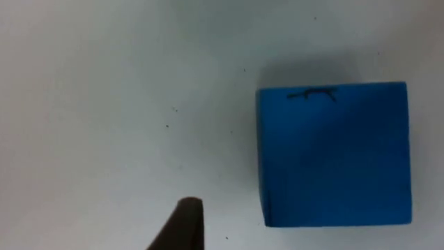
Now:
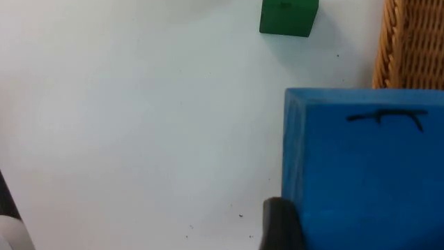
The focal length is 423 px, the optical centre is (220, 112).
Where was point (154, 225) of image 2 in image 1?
[99, 109]
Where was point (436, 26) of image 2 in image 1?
out of view
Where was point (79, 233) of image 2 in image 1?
out of view
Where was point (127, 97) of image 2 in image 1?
out of view
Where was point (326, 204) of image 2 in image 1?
moved
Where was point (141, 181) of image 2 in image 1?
[66, 30]
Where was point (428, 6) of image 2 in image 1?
out of view
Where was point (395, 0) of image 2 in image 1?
out of view
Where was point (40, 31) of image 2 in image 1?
out of view
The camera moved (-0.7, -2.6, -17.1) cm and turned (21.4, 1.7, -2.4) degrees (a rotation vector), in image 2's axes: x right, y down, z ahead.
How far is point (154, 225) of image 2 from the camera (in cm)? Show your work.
Match in image 1: (99, 109)
Lens distortion: small
Corrected for the turn = (99, 109) rotated by (-21.4, -1.7, 2.4) degrees = (73, 269)
Parallax in x = 73 − 154 = -81 px
Pixels from centre = 73 − 220 = -147 px
Depth = (focal length × move right − pixels from centre × move ahead) ÷ parallax = (423 × (-0.7) − (-147) × (-17.1)) ÷ (-81) = (-296.1 − 2513.7) ÷ (-81) = -2809.8 ÷ (-81) = 34.7 cm
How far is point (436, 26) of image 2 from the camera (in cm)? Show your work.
Match in image 1: out of view, so can't triangulate
Estimated depth ≈ 40.0 cm
